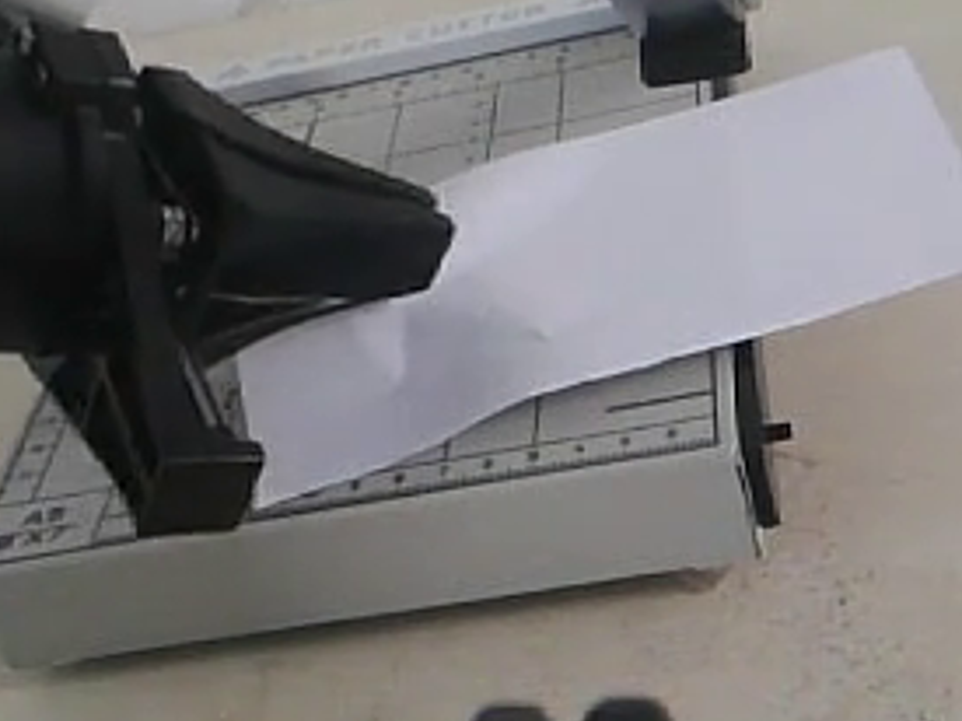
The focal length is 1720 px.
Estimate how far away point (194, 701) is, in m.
0.390
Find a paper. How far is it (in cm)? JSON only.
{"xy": [799, 201], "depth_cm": 40.2}
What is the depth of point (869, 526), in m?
0.380
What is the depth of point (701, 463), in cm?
35.5
